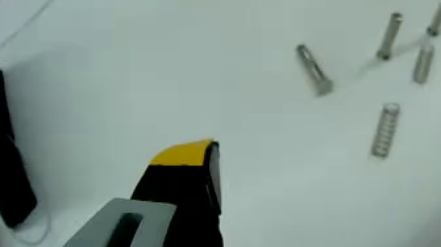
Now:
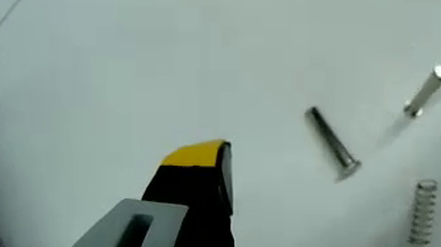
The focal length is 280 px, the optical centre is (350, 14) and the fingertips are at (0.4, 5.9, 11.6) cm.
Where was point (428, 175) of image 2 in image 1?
[393, 101]
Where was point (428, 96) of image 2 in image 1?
[392, 38]
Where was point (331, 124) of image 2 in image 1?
[315, 57]
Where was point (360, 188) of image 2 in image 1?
[334, 106]
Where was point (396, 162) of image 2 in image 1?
[366, 90]
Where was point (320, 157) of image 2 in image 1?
[305, 80]
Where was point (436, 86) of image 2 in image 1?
[397, 26]
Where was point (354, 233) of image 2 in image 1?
[326, 139]
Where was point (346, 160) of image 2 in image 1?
[323, 80]
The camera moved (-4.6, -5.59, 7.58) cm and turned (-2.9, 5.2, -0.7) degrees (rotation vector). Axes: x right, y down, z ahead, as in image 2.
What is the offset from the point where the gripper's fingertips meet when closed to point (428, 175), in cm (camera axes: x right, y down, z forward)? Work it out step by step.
In image 1: (393, 101)
Lens distortion: too large to triangulate
Estimated depth ≈ 19.3 cm
Right of the camera ≈ 6.3 cm
Down from the camera ≈ 13.1 cm
Offset = (right, down, depth) - fingertips = (6.3, 13.1, 19.3) - (0.4, 5.9, 11.6) = (5.9, 7.2, 7.7) cm
Between the fingers? no
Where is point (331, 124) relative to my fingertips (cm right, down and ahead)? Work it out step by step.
In image 1: (315, 57)
Lens distortion: small
Without the rotation = (315, 57) rotated by (2.9, -5.2, 0.7) degrees = (289, 43)
Parallax in y = 43 - 124 = -81 px
Pixels from centre = 43 - 14 = 29 px
Depth = (focal length * move down - pixels from centre * move ahead) / parallax = (280 * (-5.59) - 29 * 7.58) / (-81) = (-1565.2 - 219.82) / (-81) = -1785.02 / (-81) = 22.0 cm
Right of the camera ≈ -1.6 cm
Down from the camera ≈ 9.2 cm
Offset = (right, down, depth) - fingertips = (-1.6, 9.2, 22.0) - (0.4, 5.9, 11.6) = (-2.0, 3.3, 10.4) cm
Between the fingers? no
